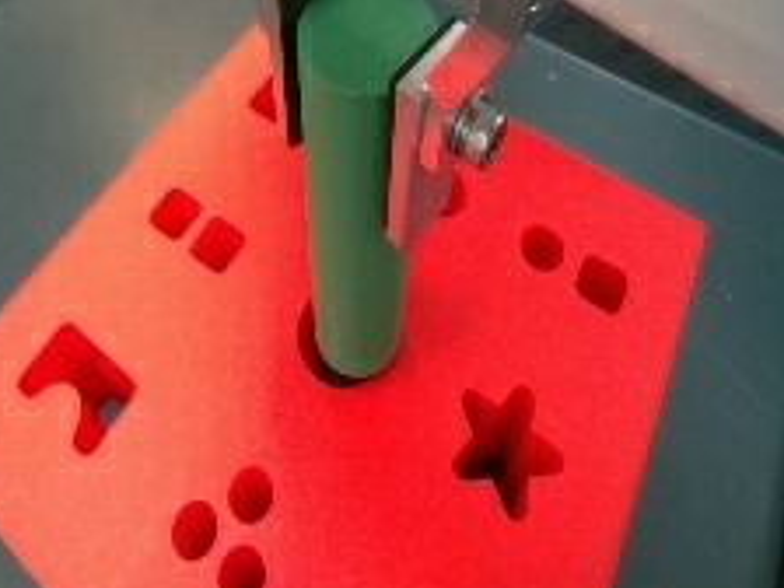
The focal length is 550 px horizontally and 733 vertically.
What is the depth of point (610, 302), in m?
0.226
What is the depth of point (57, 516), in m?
0.182
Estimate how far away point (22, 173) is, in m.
0.324
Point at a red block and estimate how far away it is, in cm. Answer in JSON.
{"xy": [236, 533], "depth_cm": 17.8}
